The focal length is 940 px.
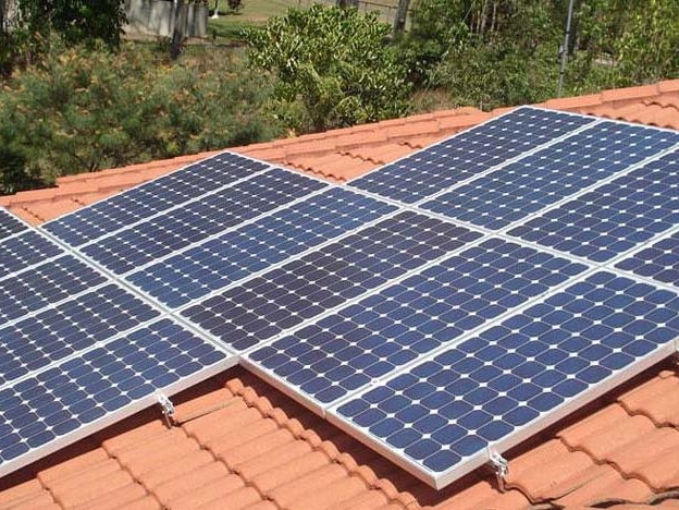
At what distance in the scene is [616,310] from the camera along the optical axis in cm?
665

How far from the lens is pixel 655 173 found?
28.8 ft

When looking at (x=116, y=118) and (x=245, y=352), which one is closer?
(x=245, y=352)

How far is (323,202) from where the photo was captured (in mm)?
9829

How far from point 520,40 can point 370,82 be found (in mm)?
9827

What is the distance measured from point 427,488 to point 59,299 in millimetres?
4280

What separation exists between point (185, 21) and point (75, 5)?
15664 millimetres

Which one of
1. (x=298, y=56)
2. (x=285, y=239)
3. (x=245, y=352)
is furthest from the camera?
(x=298, y=56)

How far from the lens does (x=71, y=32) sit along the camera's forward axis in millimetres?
38106

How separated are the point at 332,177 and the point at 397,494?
6371 mm

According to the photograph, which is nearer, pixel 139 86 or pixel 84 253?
pixel 84 253

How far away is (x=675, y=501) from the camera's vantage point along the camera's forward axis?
497 cm

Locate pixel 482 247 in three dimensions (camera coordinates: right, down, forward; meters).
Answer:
(1.21, -0.06, 8.01)

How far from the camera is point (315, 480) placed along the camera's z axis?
256 inches

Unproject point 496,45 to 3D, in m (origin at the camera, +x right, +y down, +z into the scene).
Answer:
(5.62, -7.48, 33.70)

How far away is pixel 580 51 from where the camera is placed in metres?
34.1

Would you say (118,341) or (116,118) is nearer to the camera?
(118,341)

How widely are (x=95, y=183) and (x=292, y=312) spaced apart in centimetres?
638

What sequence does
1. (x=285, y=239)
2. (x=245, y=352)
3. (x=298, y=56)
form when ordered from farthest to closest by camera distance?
(x=298, y=56) → (x=285, y=239) → (x=245, y=352)

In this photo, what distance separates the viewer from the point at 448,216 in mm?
8855

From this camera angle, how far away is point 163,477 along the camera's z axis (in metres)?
6.83

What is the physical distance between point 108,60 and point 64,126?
2684mm

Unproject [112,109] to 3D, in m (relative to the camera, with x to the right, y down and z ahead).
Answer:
(-5.07, -3.25, 21.13)
